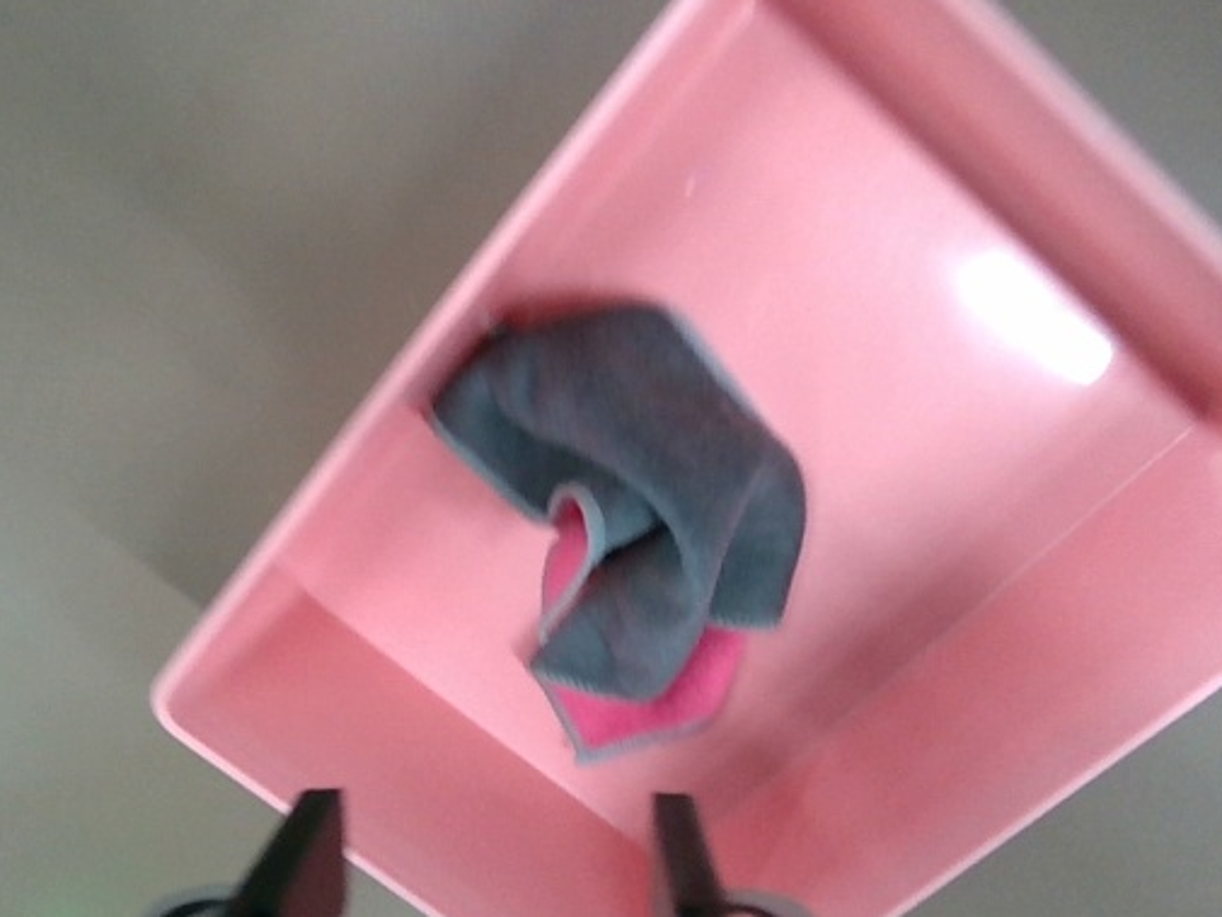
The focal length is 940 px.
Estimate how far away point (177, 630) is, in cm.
42.9
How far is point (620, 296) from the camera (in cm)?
34.9
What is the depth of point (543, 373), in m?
0.339
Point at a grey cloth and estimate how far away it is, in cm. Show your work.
Position in the image: (603, 412)
Edges: (566, 319), (696, 645)
Size in pixels = √((696 - 566)² + (645 - 319)²) = 351 px
Actual size ≈ 12.9 cm
Depth = focal length × actual size / size in pixels = 940 × 12.9 / 351 = 34.5 cm
